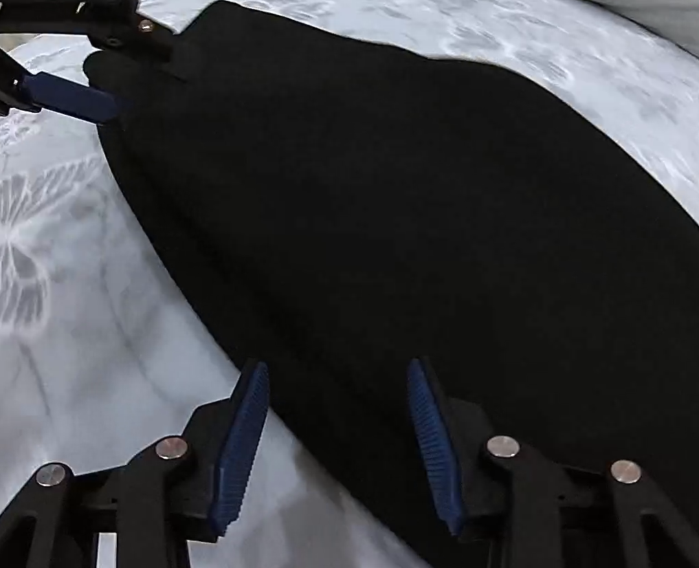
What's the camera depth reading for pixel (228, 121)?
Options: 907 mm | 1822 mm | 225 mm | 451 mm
225 mm

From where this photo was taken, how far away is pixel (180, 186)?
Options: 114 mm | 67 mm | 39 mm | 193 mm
193 mm

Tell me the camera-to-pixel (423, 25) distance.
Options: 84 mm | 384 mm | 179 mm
384 mm

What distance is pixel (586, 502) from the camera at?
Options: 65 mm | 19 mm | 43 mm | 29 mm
65 mm

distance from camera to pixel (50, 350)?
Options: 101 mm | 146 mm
146 mm

